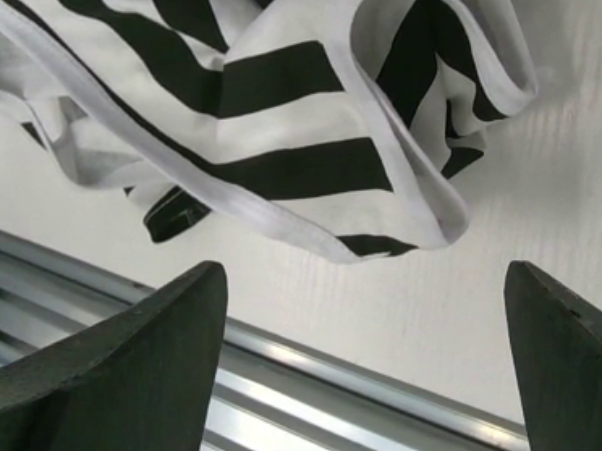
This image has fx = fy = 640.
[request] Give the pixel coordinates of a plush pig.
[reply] I don't see the plush pig anywhere in the frame.
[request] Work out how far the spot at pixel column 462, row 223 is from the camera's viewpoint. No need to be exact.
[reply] 0.21 metres
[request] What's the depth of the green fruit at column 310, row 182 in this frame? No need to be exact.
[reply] I can't tell, because I don't see any green fruit.
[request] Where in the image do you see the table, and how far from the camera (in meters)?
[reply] column 363, row 277, 0.29 metres
